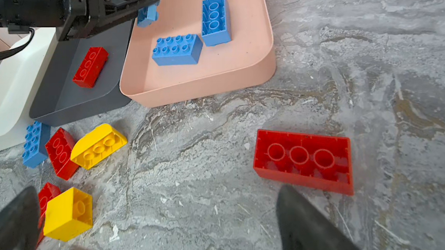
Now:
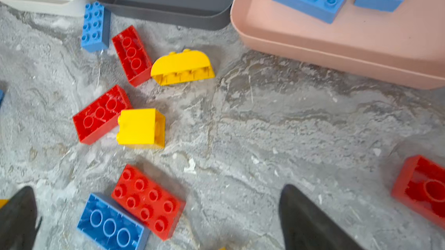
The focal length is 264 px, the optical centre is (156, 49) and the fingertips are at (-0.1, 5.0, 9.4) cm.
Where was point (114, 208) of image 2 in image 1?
out of view
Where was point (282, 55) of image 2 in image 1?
[169, 101]
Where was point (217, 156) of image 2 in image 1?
[134, 212]
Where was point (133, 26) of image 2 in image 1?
[60, 127]
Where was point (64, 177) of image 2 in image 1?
out of view
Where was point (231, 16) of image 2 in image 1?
[120, 85]
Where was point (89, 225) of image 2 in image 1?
out of view
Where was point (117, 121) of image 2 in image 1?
[44, 215]
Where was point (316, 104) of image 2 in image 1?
[199, 128]
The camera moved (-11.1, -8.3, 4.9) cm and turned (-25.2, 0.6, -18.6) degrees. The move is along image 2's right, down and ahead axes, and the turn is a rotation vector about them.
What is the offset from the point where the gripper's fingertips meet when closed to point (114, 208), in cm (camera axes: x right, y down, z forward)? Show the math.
Match in image 1: out of view, so can't triangulate
Depth: about 24.4 cm
Right of the camera: about -3.9 cm
Down from the camera: about 13.8 cm
Offset = (right, down, depth) - fingertips = (-3.9, 13.8, 24.4) - (-0.1, 5.0, 9.4) = (-3.8, 8.8, 15.0) cm
Between the fingers? no
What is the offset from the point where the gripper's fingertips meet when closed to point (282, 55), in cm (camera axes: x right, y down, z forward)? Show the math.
Match in image 1: (169, 101)
Lens distortion: small
Corrected for the turn = (169, 101) rotated by (25.2, -0.6, 18.6) degrees = (168, -14)
Parallax in x = 168 - 282 = -114 px
Pixels from centre = 168 - 156 = 12 px
Depth = (focal length * move right - pixels from centre * move ahead) / parallax = (264 * (-11.1) - 12 * 4.9) / (-114) = (-2930.4 - 58.8) / (-114) = -2989.2 / (-114) = 26.2 cm
Right of the camera = (x - centre x) * depth / focal length = (282 - 156) * 26.2 / 264 = 12.5 cm
Down from the camera = (y - centre y) * depth / focal length = (55 - 49) * 26.2 / 264 = 0.6 cm
Offset = (right, down, depth) - fingertips = (12.5, 0.6, 26.2) - (-0.1, 5.0, 9.4) = (12.6, -4.4, 16.8) cm
Between the fingers? no
